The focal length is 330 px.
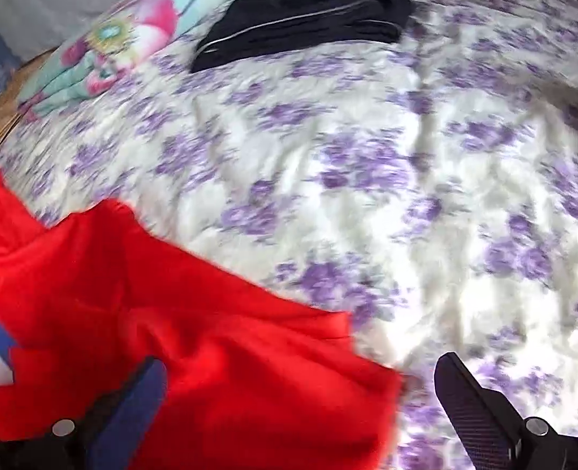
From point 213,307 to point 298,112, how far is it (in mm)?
171

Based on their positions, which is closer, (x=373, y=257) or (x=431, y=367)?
(x=431, y=367)

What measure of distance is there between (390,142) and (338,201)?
63 millimetres

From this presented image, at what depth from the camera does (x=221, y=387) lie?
12.4 centimetres

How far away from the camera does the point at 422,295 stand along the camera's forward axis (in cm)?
14.5

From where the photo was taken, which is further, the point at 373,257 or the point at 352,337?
the point at 373,257

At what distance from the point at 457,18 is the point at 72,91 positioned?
0.64 meters

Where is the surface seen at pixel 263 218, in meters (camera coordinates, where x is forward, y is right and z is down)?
(0.193, -0.015, -0.010)

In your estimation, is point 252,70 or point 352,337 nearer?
point 352,337

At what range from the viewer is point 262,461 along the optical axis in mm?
105

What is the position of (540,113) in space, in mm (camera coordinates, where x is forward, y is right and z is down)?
(198, 201, -104)

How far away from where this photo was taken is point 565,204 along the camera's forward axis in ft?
0.49

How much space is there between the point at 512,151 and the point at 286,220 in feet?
0.53

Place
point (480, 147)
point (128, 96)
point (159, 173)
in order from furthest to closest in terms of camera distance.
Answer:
point (128, 96), point (159, 173), point (480, 147)

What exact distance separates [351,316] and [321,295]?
0.02 metres

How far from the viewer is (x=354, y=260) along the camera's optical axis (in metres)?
0.16

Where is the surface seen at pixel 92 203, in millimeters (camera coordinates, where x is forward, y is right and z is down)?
(270, -183, -33)

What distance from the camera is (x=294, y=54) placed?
345 millimetres

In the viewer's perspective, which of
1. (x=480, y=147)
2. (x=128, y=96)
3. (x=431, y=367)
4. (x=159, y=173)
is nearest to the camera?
(x=431, y=367)

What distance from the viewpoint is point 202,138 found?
27.2cm

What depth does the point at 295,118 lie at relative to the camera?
0.817 feet

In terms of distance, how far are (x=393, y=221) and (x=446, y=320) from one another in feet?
0.20

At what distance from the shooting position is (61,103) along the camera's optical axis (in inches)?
19.68
